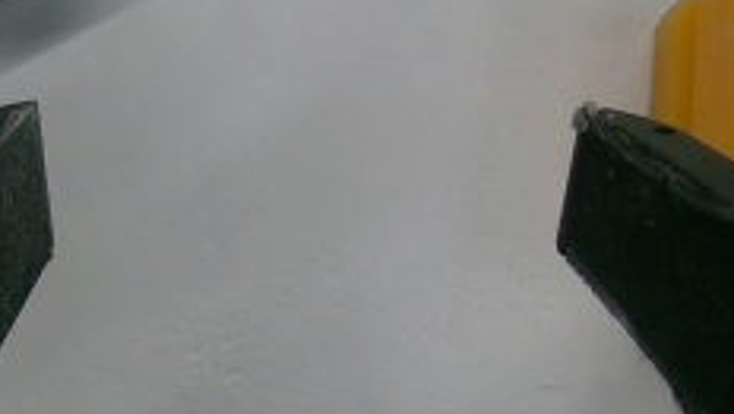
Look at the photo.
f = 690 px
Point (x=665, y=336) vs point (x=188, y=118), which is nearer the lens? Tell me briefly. That's point (x=665, y=336).
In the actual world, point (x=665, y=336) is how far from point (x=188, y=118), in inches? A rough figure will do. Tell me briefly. Roughly 6 inches.
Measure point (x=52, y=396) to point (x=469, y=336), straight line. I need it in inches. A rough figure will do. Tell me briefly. Close to 5 inches.
